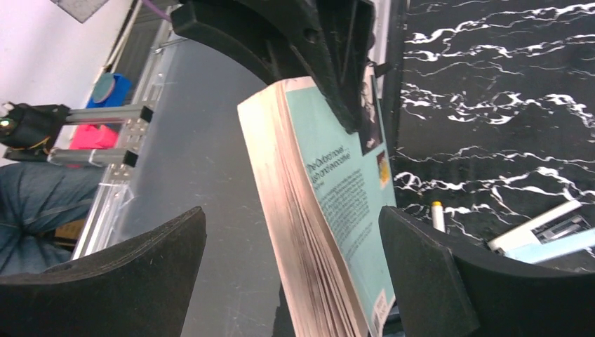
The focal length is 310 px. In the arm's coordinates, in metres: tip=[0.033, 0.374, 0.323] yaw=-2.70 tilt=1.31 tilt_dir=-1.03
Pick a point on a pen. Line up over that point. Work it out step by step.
Pen: pixel (436, 214)
Spot straight below the gripper: (291, 214)
Gap right in the image ~ 0.101 m
Gap up in the image ~ 0.065 m
Image right, in the arm's axes = (cos(yaw), sin(yaw)) = (cos(-2.70), sin(-2.70)) = (-0.904, -0.427)
Image up, in the arm's axes = (-sin(yaw), cos(yaw)) = (0.427, -0.904)
Move = gap right * image right + gap up * image up = 0.101 * (-0.904, -0.427) + 0.065 * (0.427, -0.904) = (-0.064, -0.102) m
Target = tip + move = (0.033, 0.374) + (-0.064, -0.102) = (-0.031, 0.272) m
Distance to move = sqrt((-0.064)**2 + (-0.102)**2) = 0.120 m
Lined up already (within 0.02 m)? 0.120 >= 0.02, so no
